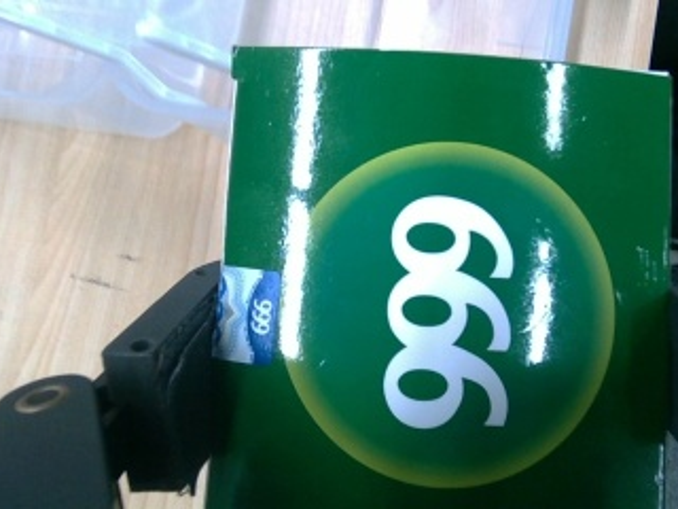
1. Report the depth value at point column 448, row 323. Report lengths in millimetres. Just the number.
73
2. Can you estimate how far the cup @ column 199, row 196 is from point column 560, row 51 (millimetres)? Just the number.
Cup not visible.
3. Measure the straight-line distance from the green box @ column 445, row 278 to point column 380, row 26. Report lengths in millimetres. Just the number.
255
